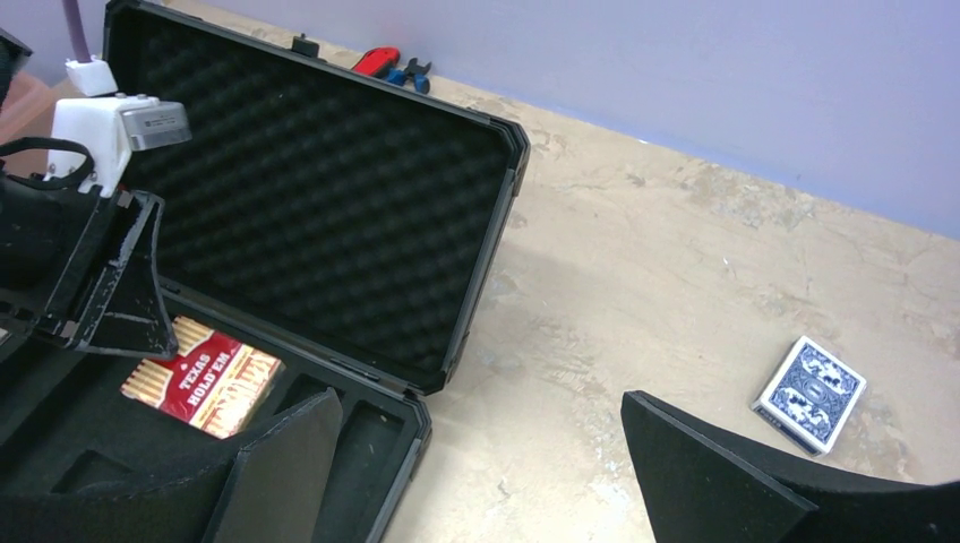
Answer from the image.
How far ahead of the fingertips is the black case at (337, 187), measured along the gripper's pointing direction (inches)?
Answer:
9.6 in
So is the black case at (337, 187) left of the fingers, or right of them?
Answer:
left
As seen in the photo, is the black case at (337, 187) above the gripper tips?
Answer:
yes
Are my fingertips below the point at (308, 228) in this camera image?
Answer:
yes
